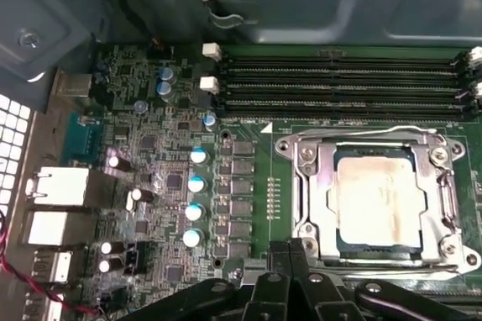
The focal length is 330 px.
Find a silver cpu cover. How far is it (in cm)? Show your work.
Location: (375, 213)
Edges: (293, 207), (456, 201)
Size in pixels = sqrt((456 - 293)**2 + (207 - 201)**2) = 163 px
True size ~ 8.2 cm
Depth = focal length * true size / size in pixels = 330 * 8.2 / 163 = 16.6 cm
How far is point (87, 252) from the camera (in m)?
0.165
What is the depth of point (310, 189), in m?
0.170
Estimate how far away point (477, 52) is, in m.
0.177
